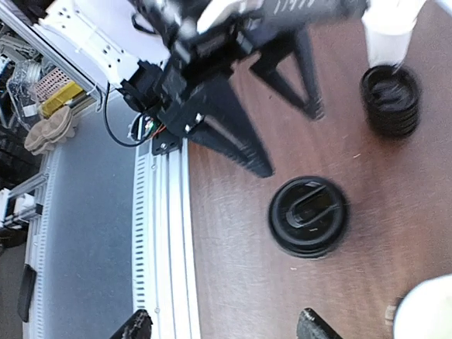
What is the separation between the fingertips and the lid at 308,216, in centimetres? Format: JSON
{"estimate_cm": 18.5}
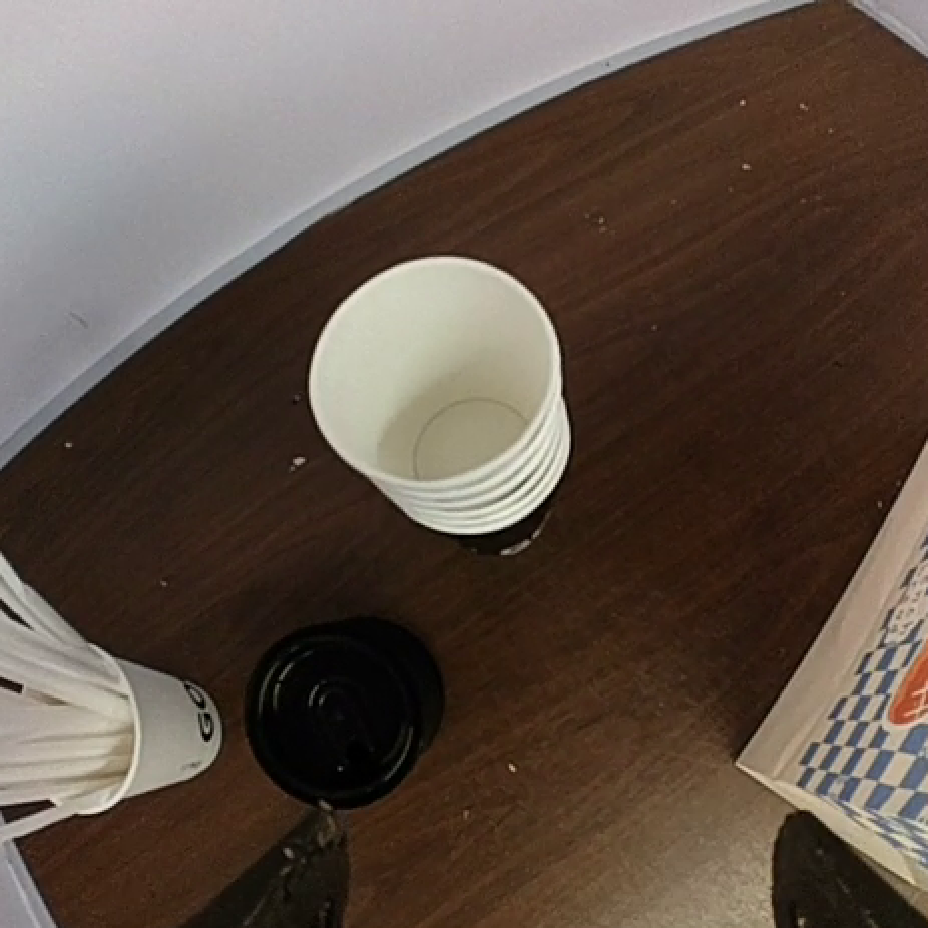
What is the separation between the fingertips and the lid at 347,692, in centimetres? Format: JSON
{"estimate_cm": 24.8}
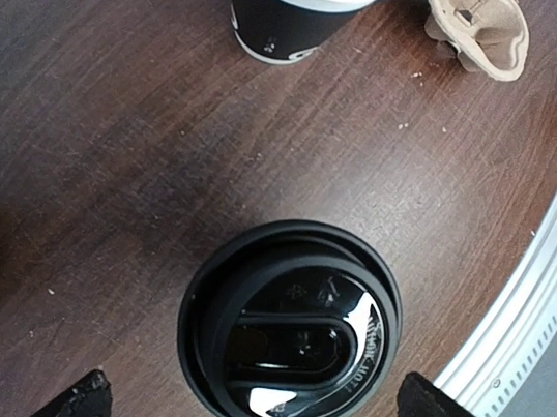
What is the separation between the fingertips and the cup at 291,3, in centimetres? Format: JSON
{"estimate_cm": 15.4}
